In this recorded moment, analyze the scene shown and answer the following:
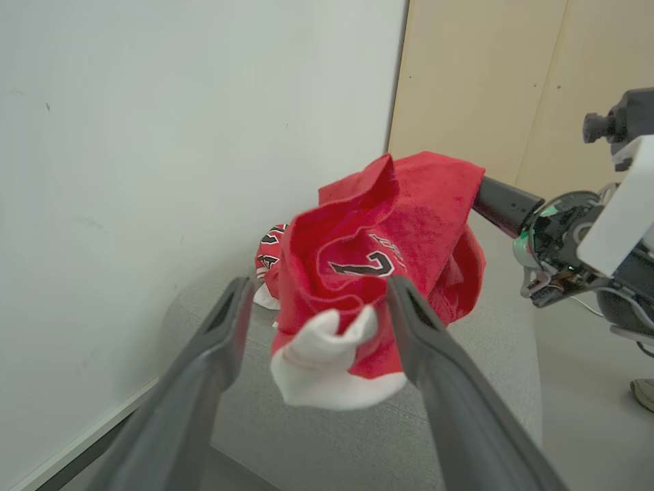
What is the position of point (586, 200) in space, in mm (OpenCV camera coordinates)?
(145, -25, 190)

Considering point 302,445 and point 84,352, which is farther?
point 84,352

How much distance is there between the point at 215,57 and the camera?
62.7cm

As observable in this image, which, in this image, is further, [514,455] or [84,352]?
[84,352]

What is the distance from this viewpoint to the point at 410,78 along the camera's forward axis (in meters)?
1.416

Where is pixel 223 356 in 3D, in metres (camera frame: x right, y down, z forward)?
(-0.025, 0.027, 0.078)

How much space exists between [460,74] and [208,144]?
1.129 metres

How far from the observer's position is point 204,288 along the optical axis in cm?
53.5

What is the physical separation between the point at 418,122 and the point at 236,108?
99.0 cm

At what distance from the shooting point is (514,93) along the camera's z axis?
4.329 feet

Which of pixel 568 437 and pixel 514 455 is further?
pixel 568 437

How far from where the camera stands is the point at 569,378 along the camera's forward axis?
34.92 inches

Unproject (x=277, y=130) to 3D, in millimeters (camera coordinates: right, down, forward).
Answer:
(-127, -293, 854)

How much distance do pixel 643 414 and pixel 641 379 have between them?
9.3 centimetres

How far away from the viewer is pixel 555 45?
121.9 cm

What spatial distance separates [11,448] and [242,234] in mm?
581

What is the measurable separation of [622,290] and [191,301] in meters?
0.507

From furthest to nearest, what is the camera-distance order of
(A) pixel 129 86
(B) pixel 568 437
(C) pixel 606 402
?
(C) pixel 606 402
(B) pixel 568 437
(A) pixel 129 86

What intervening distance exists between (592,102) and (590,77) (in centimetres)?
8.8

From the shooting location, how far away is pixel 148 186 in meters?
0.566

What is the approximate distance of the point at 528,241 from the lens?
21.1 centimetres

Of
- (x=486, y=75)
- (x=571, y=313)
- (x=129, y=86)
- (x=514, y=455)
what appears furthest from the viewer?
(x=486, y=75)

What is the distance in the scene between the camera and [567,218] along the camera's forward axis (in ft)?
0.645
